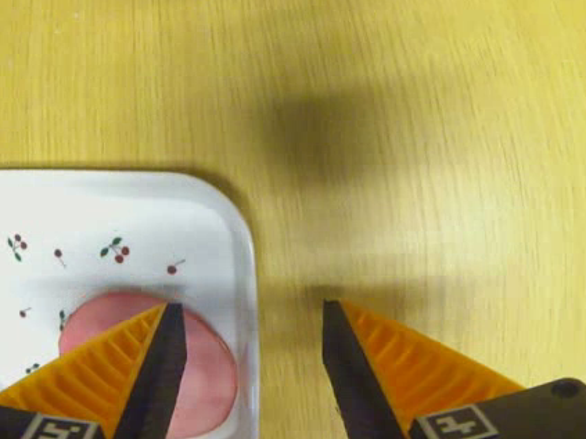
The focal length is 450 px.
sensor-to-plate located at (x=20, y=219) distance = 183 millimeters
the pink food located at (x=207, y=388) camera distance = 181 millimeters
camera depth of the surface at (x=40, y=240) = 184 millimeters
